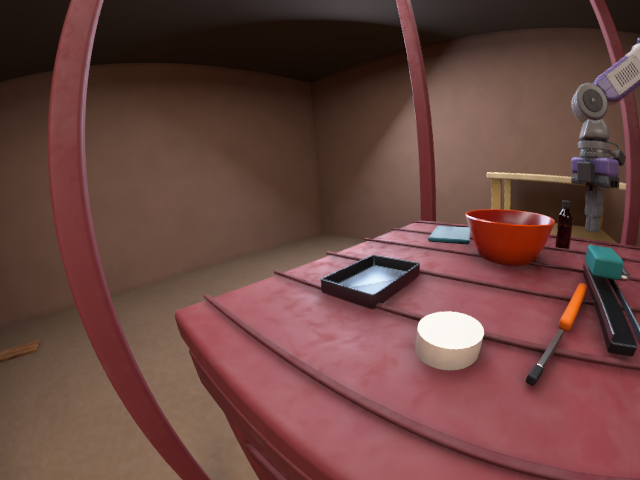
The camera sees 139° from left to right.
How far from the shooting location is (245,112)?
2.93 m

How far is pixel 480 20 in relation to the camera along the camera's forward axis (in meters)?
1.53

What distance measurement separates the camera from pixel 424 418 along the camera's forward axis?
17.2cm

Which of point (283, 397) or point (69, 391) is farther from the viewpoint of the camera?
point (69, 391)

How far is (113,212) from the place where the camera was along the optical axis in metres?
2.03

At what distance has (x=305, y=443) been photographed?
0.16m

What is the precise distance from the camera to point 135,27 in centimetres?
129.0

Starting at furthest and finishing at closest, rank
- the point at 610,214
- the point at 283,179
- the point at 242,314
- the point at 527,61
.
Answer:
the point at 283,179
the point at 527,61
the point at 610,214
the point at 242,314

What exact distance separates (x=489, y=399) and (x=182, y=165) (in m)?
3.00

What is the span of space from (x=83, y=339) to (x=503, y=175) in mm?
3053

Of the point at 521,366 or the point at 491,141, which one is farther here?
the point at 491,141

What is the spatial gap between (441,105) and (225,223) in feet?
9.13

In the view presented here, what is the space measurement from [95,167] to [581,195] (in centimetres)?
458.9

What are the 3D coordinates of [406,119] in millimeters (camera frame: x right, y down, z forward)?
(996, -1387, 2708)

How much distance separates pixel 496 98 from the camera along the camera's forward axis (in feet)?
6.32

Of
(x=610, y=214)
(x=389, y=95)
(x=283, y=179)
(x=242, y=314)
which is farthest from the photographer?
(x=283, y=179)

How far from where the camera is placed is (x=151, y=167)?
88.84 inches

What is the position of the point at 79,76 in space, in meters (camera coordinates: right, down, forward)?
(-0.351, -0.239, 0.215)

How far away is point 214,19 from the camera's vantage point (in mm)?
1567

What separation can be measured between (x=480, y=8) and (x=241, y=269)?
3493 millimetres

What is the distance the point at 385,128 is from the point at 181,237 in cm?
267.3

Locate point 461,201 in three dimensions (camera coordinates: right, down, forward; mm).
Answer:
(1498, -407, 2497)

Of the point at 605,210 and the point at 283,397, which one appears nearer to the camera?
the point at 283,397
